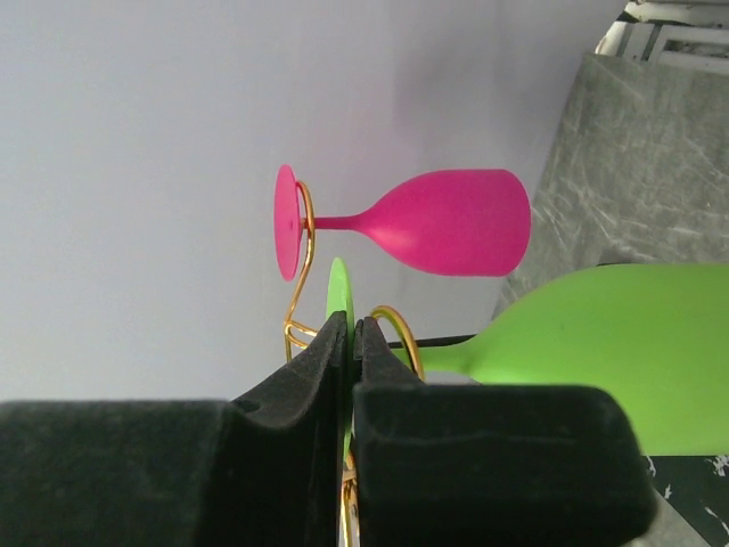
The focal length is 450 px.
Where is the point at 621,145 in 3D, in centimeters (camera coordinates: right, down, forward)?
(22.1, -11.2, 39.6)

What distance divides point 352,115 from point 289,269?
0.570 ft

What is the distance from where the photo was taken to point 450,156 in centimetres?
44.5

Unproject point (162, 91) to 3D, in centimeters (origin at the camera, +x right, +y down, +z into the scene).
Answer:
(-15.8, -13.4, 33.3)

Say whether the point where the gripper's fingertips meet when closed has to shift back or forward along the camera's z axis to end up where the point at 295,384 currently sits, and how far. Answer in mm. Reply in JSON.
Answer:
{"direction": "back", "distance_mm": 62}

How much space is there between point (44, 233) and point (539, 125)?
1.520 ft

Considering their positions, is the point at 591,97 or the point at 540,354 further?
the point at 591,97

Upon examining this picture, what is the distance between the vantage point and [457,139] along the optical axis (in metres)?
0.437

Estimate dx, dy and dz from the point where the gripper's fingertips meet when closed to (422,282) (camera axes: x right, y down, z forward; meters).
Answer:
(0.059, -0.003, 0.365)

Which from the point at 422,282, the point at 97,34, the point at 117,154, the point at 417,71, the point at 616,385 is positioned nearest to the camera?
the point at 616,385

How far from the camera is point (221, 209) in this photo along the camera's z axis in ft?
1.299

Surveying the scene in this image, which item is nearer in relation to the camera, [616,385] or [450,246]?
[616,385]

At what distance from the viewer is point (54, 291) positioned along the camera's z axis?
1.254ft

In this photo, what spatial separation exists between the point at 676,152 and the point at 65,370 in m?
0.572

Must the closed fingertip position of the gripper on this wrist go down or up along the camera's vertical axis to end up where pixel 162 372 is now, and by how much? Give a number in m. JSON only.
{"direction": "down", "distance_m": 0.089}

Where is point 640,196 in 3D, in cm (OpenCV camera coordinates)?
(22.9, -6.3, 38.0)

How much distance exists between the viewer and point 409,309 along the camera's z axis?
0.528m

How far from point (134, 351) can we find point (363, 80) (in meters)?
0.337

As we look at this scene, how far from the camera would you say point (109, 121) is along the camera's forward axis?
331mm

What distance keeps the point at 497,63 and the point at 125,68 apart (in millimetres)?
307

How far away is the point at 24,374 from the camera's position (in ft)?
1.354

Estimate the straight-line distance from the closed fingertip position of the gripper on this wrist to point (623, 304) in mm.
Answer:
95

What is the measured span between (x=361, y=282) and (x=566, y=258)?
8.47 inches

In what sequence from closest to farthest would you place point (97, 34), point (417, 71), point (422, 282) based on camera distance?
1. point (97, 34)
2. point (417, 71)
3. point (422, 282)

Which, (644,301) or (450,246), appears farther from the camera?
(450,246)

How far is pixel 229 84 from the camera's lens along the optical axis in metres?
0.345

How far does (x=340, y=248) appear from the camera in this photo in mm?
457
